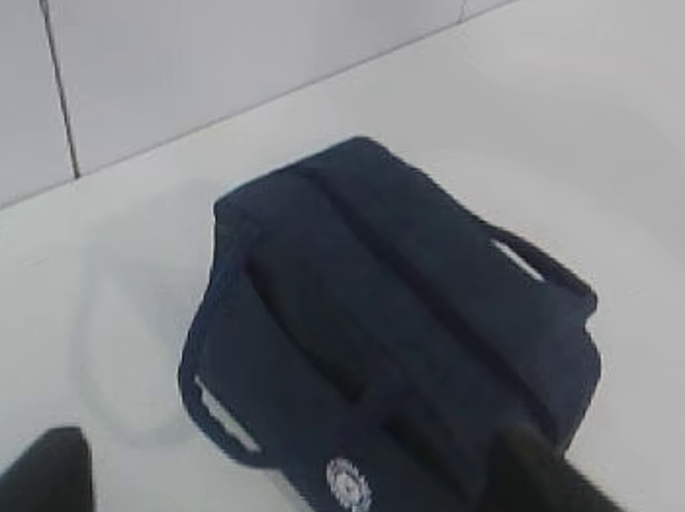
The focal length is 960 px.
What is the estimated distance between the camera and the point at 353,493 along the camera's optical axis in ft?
1.61

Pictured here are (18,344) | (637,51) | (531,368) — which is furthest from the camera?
(637,51)

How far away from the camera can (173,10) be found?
0.69 m

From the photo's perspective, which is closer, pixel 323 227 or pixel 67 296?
pixel 323 227

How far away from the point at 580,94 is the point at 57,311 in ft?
1.63

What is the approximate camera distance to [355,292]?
47.0cm

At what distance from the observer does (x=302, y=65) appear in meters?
0.82

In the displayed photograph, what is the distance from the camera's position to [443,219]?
518mm

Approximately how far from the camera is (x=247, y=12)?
28.99 inches

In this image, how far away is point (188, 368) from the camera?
52.1 centimetres

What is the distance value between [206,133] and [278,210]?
316 mm

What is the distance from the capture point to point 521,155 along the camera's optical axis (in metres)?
0.82

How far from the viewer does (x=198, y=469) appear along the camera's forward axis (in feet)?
2.00

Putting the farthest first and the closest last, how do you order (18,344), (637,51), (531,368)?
(637,51) > (18,344) > (531,368)

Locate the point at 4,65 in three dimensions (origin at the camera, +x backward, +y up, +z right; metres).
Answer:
(-0.628, 0.128, -0.225)

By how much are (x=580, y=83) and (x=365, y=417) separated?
52.6cm

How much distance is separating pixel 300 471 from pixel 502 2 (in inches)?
22.96

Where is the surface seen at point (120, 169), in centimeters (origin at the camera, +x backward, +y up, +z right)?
(-76.7, 7.1, -18.0)

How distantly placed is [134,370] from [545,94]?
0.45 metres

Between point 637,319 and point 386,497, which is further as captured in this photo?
point 637,319

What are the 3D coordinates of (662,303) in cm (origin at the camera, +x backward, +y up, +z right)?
(-73.7, -3.5, 23.5)

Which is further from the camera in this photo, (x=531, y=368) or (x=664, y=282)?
(x=664, y=282)

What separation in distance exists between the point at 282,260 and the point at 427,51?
0.47m
